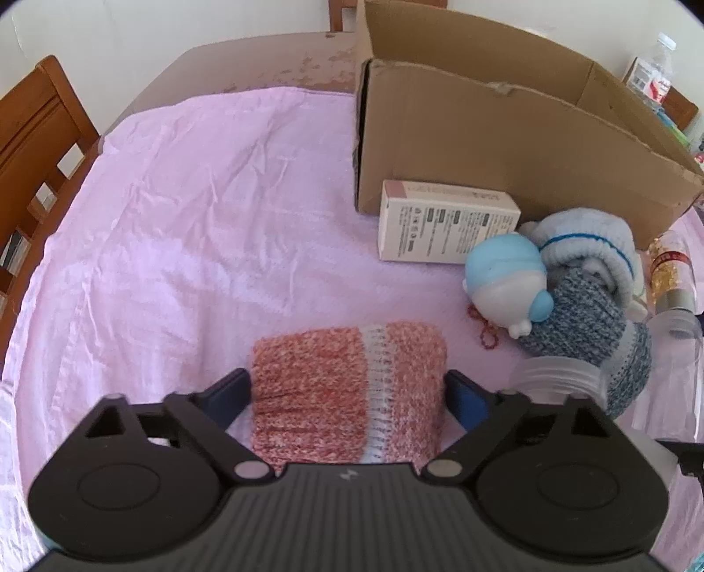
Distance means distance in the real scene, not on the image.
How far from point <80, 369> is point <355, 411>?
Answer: about 0.17m
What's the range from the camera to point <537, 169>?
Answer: about 0.16m
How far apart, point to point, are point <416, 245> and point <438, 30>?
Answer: about 0.26m
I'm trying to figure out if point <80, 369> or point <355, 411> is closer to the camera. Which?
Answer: point <355, 411>
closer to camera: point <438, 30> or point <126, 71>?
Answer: point <438, 30>
